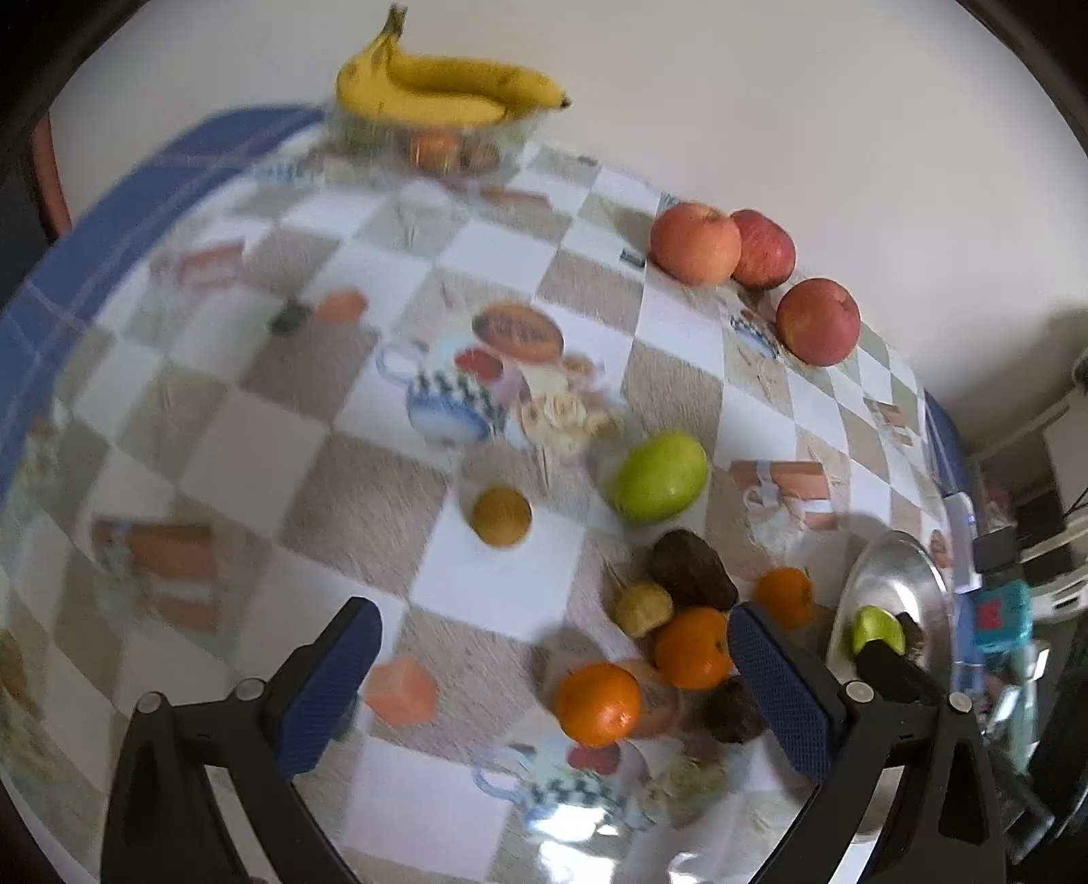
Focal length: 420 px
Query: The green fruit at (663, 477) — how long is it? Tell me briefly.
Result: 5.1 cm end to end.
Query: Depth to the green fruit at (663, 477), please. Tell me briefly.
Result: Estimated at 18.1 cm.
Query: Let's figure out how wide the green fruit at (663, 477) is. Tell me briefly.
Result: Maybe 3.6 cm.
